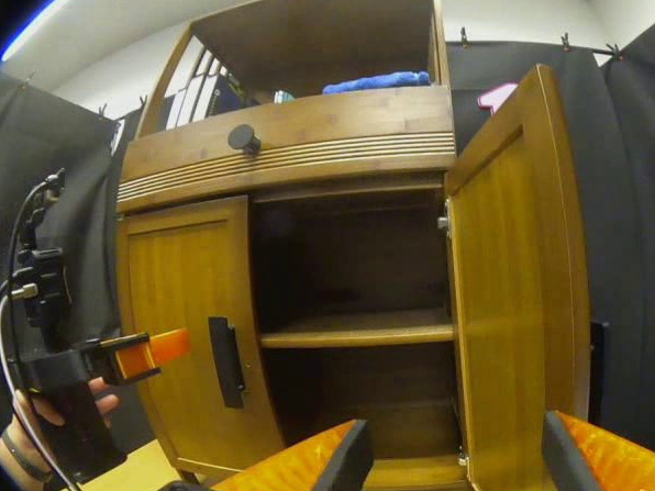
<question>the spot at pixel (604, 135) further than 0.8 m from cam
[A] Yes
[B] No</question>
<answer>B</answer>
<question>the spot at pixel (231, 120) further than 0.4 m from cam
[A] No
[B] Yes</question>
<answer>A</answer>
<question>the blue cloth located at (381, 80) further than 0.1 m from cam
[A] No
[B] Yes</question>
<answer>B</answer>
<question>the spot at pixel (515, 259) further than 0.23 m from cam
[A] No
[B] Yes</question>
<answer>A</answer>
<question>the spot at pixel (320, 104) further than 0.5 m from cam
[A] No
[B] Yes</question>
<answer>A</answer>
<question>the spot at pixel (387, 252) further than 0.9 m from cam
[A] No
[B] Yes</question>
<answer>A</answer>
